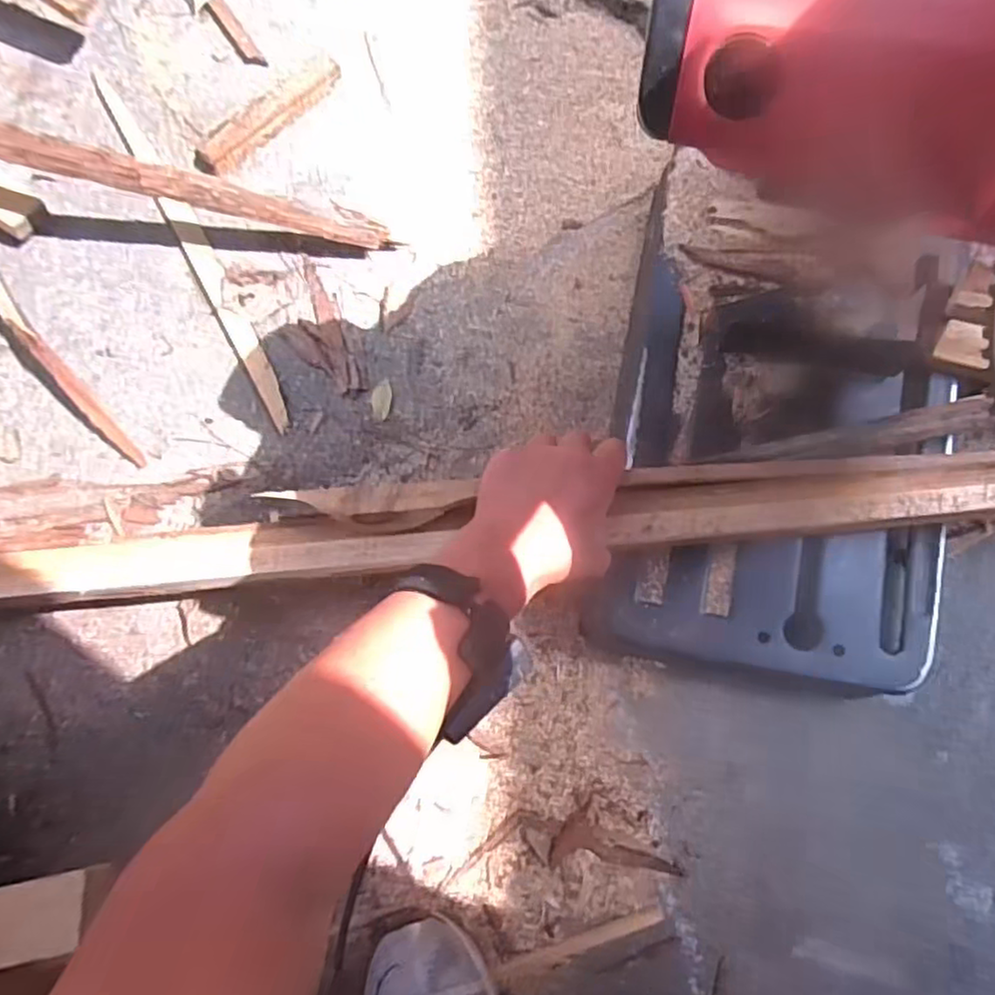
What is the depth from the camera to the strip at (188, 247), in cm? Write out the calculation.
Edge pixels: (101, 76), (287, 430)
Real size parallel to the image plane ≈ 37.3 cm
Size in the image = √((287 − 101)² + (430 − 76)²) = 400 px
Focal length ≈ 670 px
Distance from the camera = focal length × real size ÷ size in the image = 670 × 37.3 ÷ 400 = 62.5 cm
